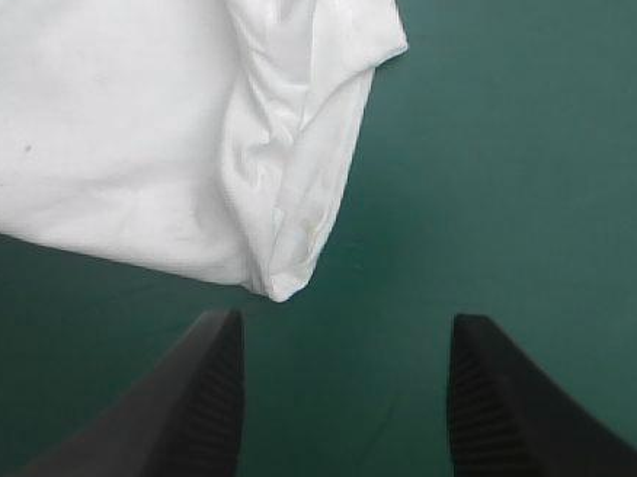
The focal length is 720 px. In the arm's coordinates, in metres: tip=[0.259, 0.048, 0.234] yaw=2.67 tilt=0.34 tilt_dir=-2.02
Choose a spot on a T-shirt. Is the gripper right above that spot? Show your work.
T-shirt: at (287, 274)
Where the gripper would land: (343, 252)
Error right in the image ≈ -0.022 m
Error up in the image ≈ -0.008 m
Image right, in the arm's axes = (cos(yaw), sin(yaw)) = (cos(2.67), sin(2.67)) = (-0.891, 0.454)
Image up, in the arm's axes = (-sin(yaw), cos(yaw)) = (-0.454, -0.891)
Move = error right · image right + error up · image up = -0.022 · (-0.891, 0.454) + (-0.008) · (-0.454, -0.891) = (0.023, -0.003) m
Goal = tip + move = (0.259, 0.048) + (0.023, -0.003) = (0.282, 0.045) m
Distance to move = √(0.023² + (-0.003)²) = 0.023 m
Lined up (within 0.02 m)? 0.023 ≥ 0.02, so no
